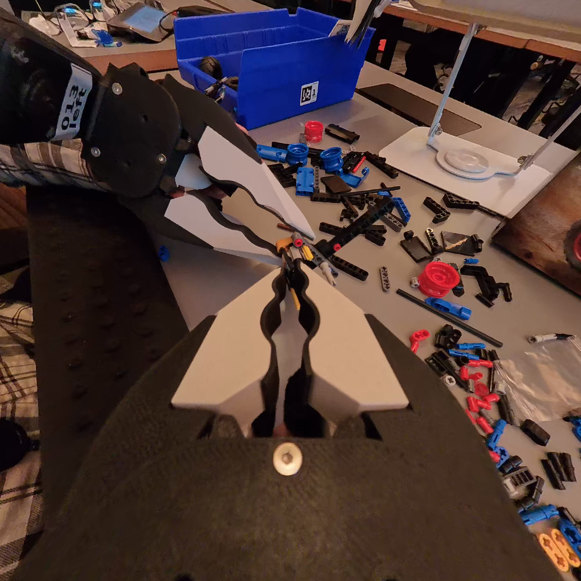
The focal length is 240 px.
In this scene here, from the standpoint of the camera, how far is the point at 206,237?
180mm

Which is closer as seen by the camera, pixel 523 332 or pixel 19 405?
pixel 19 405

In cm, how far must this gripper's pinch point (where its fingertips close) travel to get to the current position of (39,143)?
27.3

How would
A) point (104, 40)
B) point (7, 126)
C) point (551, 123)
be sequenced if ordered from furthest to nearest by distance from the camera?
1. point (551, 123)
2. point (104, 40)
3. point (7, 126)

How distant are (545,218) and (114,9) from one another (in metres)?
0.99

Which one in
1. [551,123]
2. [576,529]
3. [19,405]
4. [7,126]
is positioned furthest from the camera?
[551,123]

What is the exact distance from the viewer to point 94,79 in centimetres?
14.3

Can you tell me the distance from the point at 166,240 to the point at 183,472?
0.27m

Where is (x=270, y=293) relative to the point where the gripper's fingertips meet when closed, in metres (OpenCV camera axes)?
(-0.009, 0.016, -0.047)

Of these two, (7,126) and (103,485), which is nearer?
(103,485)

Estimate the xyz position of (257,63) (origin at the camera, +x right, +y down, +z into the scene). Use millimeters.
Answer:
(-47, -323, 347)

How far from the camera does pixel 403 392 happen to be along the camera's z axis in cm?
6.7

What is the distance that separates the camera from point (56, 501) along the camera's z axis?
0.433 feet

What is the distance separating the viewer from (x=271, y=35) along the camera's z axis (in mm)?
511

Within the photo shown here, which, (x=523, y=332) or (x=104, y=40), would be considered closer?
(x=523, y=332)

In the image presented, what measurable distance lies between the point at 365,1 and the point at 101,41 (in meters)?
0.58

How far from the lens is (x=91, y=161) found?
16.1cm

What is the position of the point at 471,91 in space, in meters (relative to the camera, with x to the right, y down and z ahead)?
(1.247, -1.372, 1.684)

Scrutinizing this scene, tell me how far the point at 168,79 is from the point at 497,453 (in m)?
0.32

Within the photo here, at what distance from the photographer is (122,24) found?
54.5 centimetres

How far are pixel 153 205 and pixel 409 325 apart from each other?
23.1 cm

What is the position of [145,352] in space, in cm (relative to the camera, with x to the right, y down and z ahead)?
(-10.6, 4.5, 17.8)

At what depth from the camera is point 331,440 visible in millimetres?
53

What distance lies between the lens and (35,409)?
18.3 centimetres

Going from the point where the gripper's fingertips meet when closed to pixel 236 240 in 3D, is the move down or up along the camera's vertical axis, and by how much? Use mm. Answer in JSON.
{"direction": "up", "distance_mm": 22}

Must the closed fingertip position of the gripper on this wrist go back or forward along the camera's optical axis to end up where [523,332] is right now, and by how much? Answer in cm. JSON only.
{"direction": "forward", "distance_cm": 6.8}

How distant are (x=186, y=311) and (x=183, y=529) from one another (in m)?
0.20
